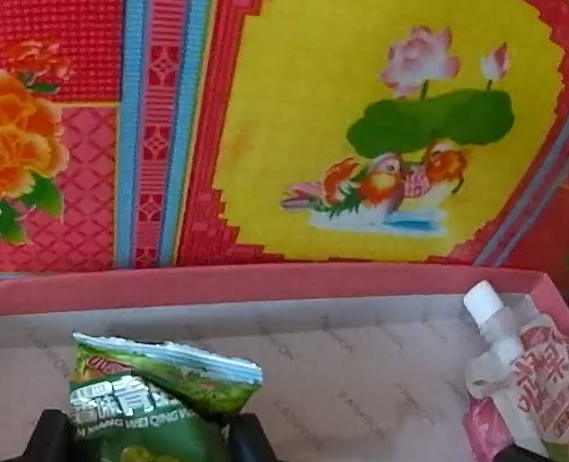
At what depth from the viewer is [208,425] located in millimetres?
105

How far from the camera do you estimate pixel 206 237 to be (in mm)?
139

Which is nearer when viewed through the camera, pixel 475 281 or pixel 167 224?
pixel 167 224

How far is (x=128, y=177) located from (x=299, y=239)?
0.198 feet

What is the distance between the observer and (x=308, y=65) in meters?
0.107

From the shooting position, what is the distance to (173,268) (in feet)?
0.430

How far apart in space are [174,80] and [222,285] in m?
0.068

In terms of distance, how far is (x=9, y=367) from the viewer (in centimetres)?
11.8

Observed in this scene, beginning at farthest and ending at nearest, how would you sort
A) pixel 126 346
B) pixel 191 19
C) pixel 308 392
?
pixel 308 392 → pixel 126 346 → pixel 191 19

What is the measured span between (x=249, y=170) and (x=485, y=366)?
127 millimetres

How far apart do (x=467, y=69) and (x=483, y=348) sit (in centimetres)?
13.0

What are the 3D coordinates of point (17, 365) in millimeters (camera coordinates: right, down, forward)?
(-85, 42, 120)

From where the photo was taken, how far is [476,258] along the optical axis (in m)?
0.184

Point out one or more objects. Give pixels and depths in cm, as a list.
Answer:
- red floral sheet (166,29): 9.1 cm

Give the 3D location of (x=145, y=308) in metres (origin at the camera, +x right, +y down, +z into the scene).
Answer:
(-0.045, 0.025, 0.138)

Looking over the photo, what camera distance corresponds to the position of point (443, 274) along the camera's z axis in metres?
0.178

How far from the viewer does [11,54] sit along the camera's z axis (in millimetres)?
82
